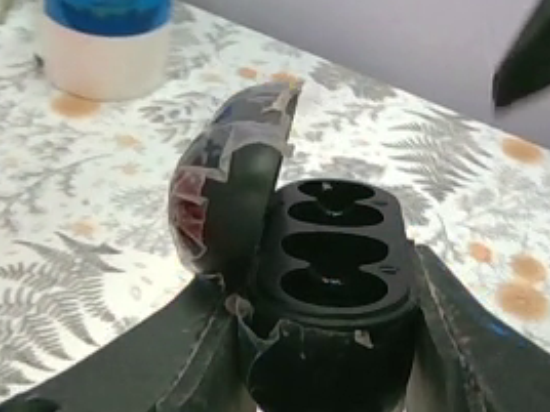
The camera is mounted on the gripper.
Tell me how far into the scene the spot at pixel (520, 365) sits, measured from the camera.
84 millimeters.

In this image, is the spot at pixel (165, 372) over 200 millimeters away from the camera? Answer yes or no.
No.

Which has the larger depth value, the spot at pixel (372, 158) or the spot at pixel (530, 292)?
The spot at pixel (372, 158).

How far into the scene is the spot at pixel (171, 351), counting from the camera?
94 millimeters.

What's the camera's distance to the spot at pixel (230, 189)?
104 millimeters.

